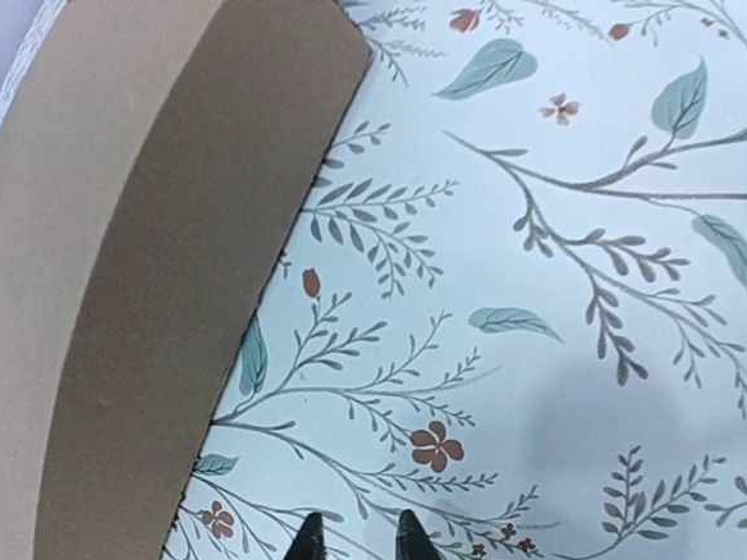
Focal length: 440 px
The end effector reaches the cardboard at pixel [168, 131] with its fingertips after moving five centimetres to the left, nine centimetres up and four centimetres forward.
